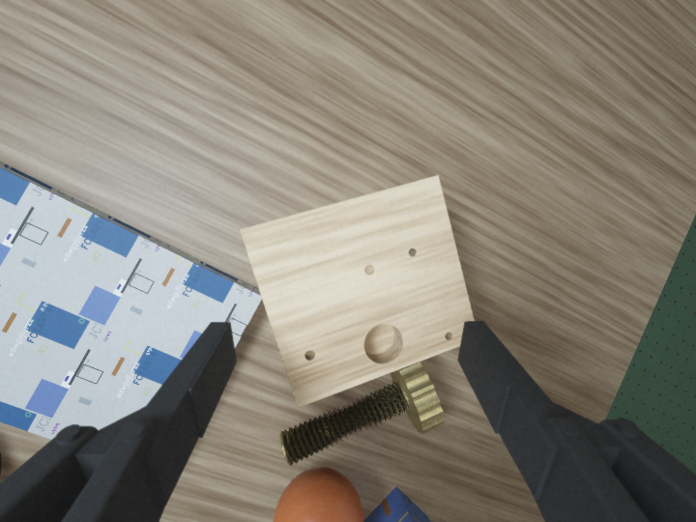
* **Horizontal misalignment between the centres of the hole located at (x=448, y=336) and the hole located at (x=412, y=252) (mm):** 48 mm
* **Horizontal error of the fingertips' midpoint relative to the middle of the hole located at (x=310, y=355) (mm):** 19 mm
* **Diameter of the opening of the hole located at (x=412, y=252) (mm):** 4 mm
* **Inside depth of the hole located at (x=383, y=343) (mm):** 13 mm
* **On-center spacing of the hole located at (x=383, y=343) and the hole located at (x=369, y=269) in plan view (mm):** 37 mm
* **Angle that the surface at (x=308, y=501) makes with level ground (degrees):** 64°
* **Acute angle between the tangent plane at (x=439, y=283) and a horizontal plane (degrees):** 0°
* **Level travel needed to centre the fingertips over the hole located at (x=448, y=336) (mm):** 57 mm
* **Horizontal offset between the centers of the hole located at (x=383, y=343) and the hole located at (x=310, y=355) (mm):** 36 mm
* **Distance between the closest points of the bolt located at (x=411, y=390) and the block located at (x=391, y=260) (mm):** 14 mm
